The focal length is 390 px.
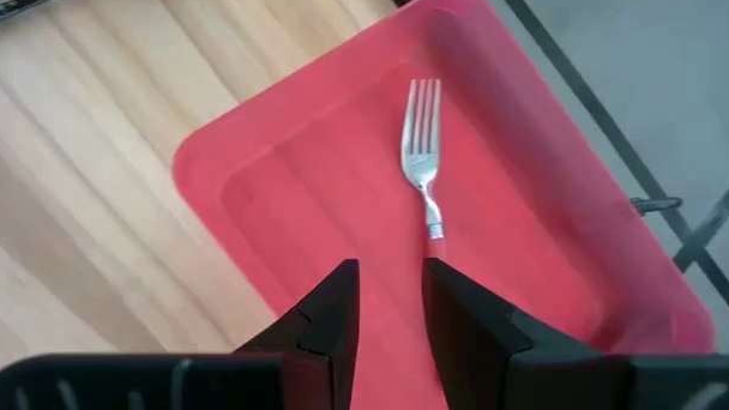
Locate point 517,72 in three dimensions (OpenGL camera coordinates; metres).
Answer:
(0.087, 0.075, -0.222)

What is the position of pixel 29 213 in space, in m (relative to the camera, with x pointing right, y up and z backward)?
(-0.173, -0.005, -0.197)

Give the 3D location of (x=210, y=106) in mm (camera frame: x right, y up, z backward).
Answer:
(-91, 59, -229)

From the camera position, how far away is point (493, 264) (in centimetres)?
26.1

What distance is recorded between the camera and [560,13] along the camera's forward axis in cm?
146.3

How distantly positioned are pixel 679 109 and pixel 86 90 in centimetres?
194.4

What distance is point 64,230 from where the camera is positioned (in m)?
0.20

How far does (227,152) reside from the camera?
0.720 ft

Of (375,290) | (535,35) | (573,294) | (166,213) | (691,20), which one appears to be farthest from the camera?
(691,20)

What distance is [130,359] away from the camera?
0.04 m

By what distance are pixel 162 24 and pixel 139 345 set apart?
0.602 ft

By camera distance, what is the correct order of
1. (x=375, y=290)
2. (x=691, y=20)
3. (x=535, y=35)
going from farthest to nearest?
(x=691, y=20) → (x=535, y=35) → (x=375, y=290)

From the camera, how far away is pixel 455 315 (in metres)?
0.08

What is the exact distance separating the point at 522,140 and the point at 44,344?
0.948 feet

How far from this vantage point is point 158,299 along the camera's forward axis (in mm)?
207

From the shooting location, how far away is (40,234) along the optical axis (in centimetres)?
19.7

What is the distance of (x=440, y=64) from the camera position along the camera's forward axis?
0.26 m

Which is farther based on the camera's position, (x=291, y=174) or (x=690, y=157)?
(x=690, y=157)

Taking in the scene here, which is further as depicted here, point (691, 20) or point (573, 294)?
point (691, 20)

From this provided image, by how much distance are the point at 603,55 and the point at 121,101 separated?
1711 mm

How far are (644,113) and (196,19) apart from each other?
1.72 metres

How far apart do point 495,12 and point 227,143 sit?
16.1 cm

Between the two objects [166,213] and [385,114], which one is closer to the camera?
[166,213]
